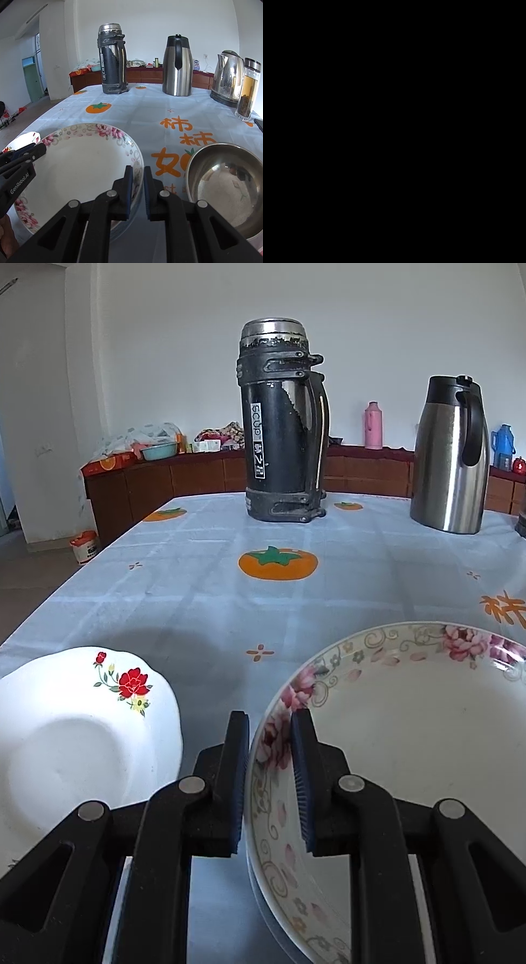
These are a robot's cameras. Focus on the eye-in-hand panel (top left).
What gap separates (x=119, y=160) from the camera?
155mm

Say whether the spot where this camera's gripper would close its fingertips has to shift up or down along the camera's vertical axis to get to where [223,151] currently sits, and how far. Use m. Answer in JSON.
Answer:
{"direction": "up", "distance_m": 0.020}

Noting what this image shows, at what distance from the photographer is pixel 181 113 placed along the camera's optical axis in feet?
1.095

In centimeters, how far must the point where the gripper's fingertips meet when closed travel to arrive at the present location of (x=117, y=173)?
2.9

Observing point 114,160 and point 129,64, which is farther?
point 129,64

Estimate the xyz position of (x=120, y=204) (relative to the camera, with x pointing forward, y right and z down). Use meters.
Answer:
(0.064, -0.007, 0.043)

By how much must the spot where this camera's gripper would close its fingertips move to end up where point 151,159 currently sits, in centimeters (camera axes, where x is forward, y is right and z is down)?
(7.2, 2.7, 0.2)

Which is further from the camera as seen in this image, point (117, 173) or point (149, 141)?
point (149, 141)

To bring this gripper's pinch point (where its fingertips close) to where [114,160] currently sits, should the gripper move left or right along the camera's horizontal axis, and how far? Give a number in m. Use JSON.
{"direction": "left", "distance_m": 0.028}

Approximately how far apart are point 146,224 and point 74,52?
3.370m

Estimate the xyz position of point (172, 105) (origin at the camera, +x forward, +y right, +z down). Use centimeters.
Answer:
(38.9, 13.6, -8.9)

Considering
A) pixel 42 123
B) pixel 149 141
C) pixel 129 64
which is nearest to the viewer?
pixel 149 141

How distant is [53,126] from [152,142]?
0.303 meters

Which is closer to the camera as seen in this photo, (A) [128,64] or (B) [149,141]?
(B) [149,141]

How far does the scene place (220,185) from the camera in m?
0.109

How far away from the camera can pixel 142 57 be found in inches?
85.55

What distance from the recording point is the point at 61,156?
0.168 m

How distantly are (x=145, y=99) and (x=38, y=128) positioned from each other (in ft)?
1.311

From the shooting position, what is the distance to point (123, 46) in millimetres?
418

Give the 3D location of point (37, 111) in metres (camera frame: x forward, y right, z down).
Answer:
(3.058, -2.967, -0.673)

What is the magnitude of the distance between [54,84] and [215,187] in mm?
4090

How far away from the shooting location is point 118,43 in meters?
0.403

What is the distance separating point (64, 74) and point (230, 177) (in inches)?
145.74

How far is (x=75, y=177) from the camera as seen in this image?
0.144 metres

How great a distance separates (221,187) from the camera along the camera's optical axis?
10.7 cm

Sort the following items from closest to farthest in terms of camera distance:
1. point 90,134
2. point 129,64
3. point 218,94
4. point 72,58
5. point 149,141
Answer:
1. point 90,134
2. point 149,141
3. point 218,94
4. point 129,64
5. point 72,58

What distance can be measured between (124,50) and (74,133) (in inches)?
16.11
